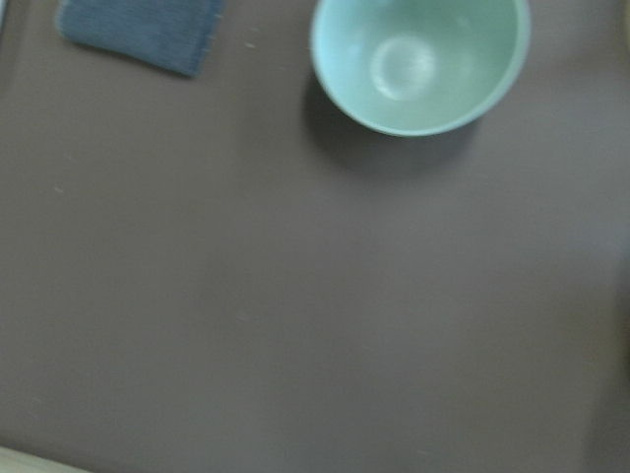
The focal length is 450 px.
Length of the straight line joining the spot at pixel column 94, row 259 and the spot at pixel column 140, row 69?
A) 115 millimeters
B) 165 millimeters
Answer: B
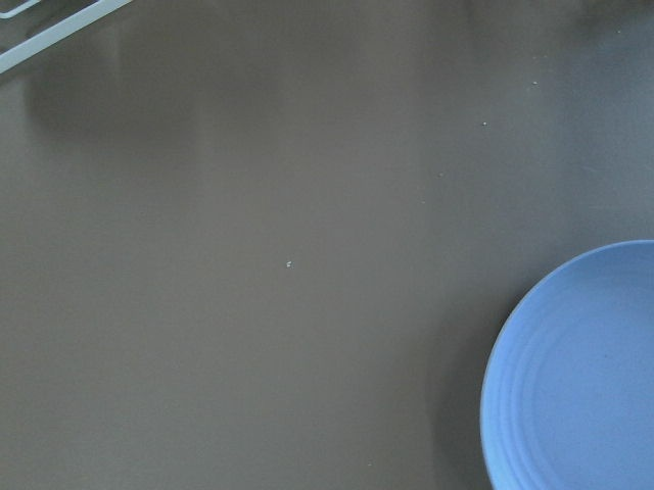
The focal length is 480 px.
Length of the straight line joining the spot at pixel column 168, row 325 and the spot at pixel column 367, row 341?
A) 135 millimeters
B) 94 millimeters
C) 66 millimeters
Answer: A
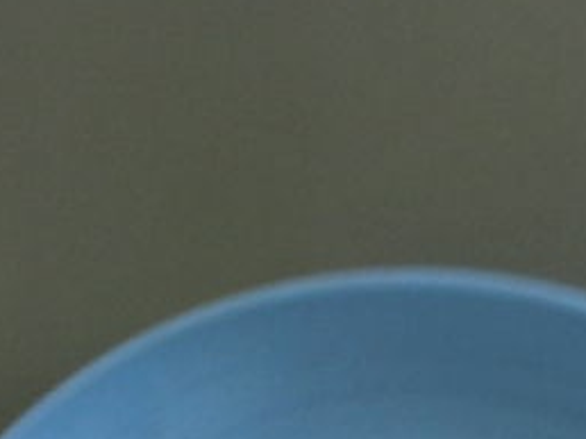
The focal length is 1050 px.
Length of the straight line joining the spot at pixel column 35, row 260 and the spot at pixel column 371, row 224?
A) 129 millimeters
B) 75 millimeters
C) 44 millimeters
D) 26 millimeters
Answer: B
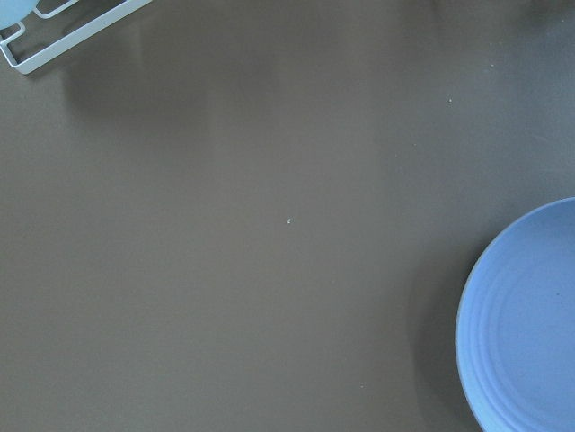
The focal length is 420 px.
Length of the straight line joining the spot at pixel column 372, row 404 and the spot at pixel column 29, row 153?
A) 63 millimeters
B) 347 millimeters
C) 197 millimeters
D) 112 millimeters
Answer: B
